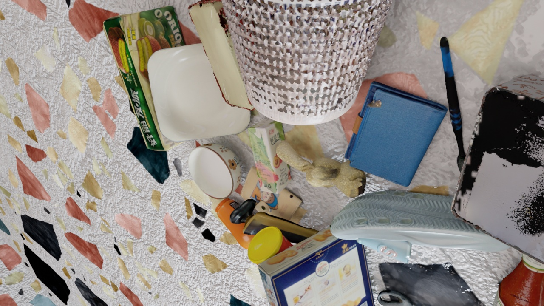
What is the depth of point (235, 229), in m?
0.777
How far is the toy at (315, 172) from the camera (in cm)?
62.4
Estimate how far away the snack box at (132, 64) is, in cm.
71.1
